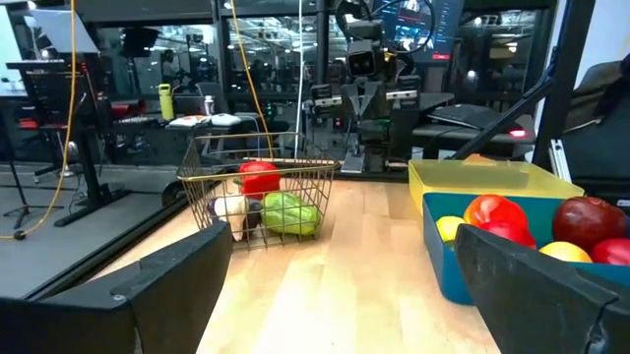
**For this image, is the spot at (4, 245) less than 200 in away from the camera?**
yes

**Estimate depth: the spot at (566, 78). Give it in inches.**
About 25 in from the camera.

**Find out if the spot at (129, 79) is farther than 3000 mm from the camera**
yes

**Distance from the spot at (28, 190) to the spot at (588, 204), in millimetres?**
Straight line: 4220 mm.

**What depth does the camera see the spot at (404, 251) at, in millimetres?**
Depth: 459 mm.

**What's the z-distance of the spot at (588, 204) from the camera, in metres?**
Its depth is about 0.41 m.

